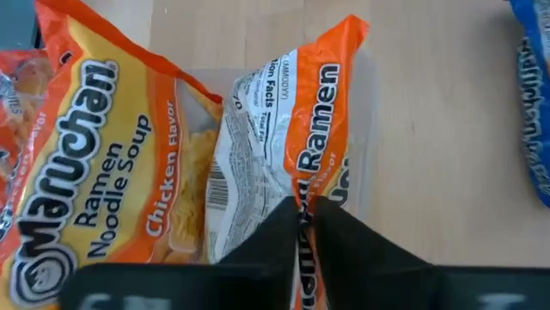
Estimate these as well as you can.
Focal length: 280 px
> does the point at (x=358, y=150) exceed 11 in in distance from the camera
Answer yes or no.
No
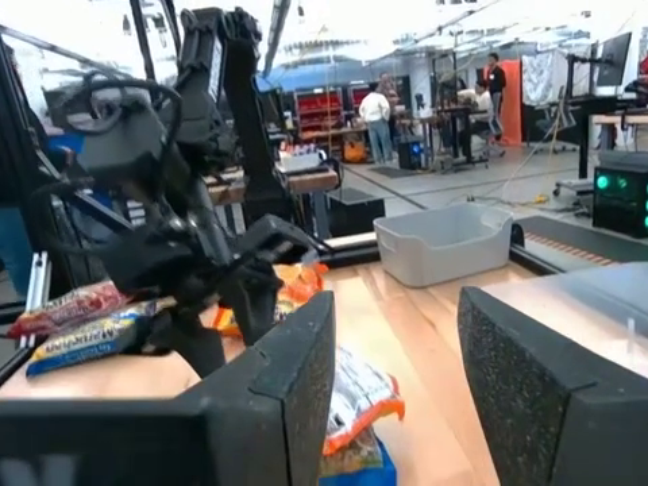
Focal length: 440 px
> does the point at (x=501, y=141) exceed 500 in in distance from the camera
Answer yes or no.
No
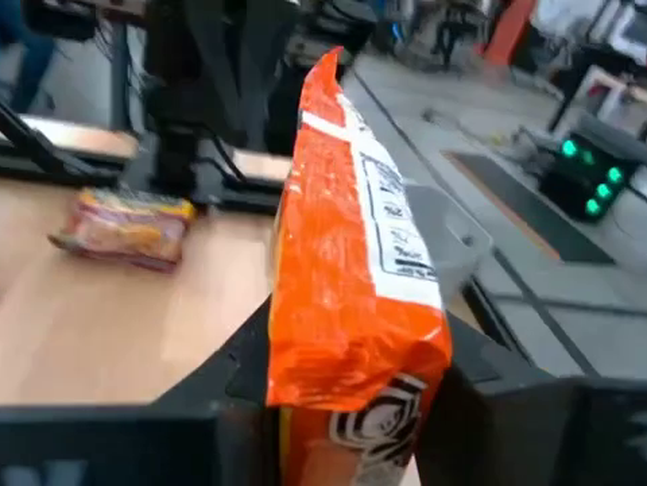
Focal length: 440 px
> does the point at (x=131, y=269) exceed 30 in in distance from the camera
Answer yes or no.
No
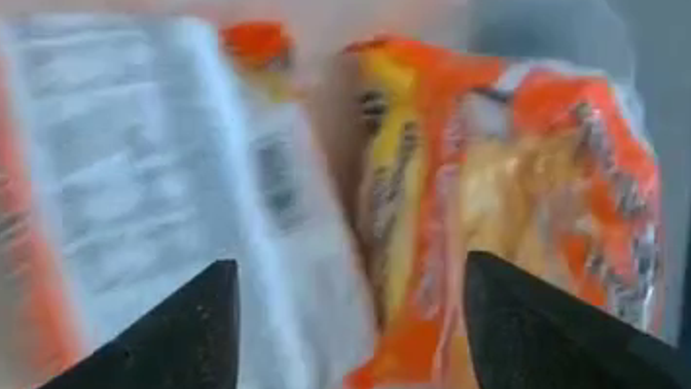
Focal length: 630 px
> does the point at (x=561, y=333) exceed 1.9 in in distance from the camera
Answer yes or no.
Yes
